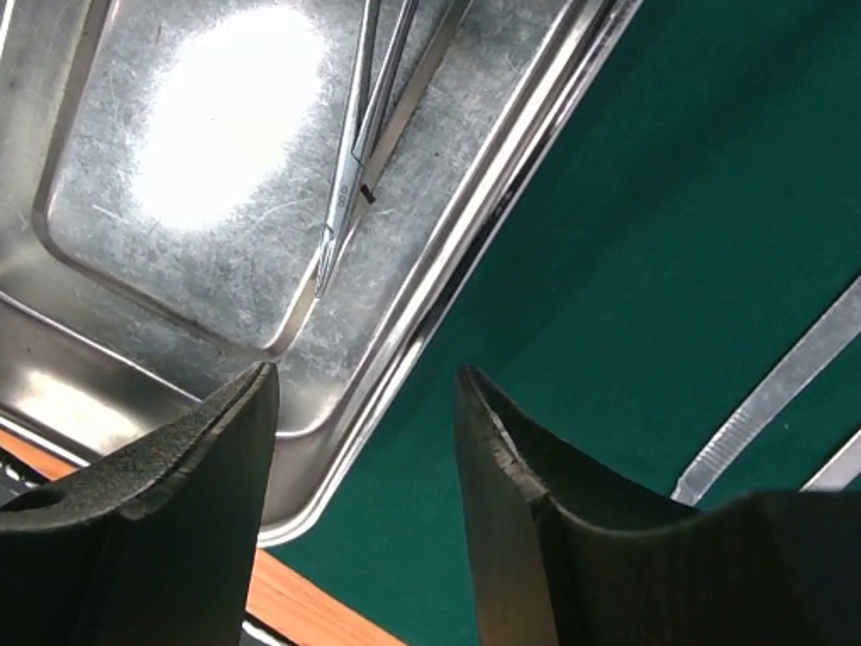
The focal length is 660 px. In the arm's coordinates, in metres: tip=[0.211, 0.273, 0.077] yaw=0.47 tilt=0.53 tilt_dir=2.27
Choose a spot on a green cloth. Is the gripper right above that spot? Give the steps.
Green cloth: pixel (748, 150)
Where the gripper would land: (397, 293)
Gap right in the image ≈ 0.095 m
Gap up in the image ≈ 0.047 m
Image right, in the arm's axes = (cos(yaw), sin(yaw)) = (cos(0.47), sin(0.47)) = (0.892, 0.453)
Image up, in the arm's axes = (-sin(yaw), cos(yaw)) = (-0.453, 0.892)
Move = gap right × image right + gap up × image up = 0.095 × (0.892, 0.453) + 0.047 × (-0.453, 0.892) = (0.063, 0.085) m
New position = tip + move = (0.211, 0.273) + (0.063, 0.085) = (0.274, 0.358) m
Length of the move = √(0.063² + 0.085²) = 0.106 m
Lined up (within 0.02 m)? 0.106 ≥ 0.02, so no
